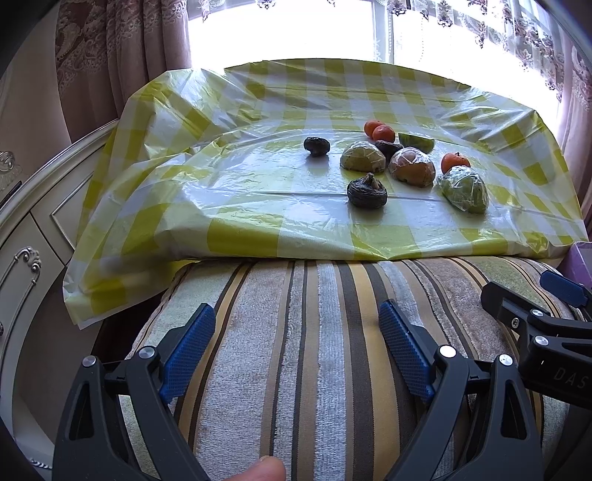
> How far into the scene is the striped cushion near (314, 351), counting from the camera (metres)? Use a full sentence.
The camera sees the striped cushion near (314, 351) at a depth of 0.106 m.
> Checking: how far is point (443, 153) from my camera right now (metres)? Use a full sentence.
The range from the camera to point (443, 153) is 0.328 m.
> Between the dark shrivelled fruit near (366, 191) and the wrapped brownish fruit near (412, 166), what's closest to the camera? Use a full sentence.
Weighing the dark shrivelled fruit near (366, 191) against the wrapped brownish fruit near (412, 166) for camera distance, the nearer is the dark shrivelled fruit.
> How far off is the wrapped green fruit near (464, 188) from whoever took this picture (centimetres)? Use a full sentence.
From the viewpoint of this photo, the wrapped green fruit near (464, 188) is 19.5 cm away.
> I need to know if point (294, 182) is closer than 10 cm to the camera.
no
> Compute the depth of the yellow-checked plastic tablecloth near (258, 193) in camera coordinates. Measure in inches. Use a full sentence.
The yellow-checked plastic tablecloth near (258, 193) has a depth from the camera of 9.2 in.
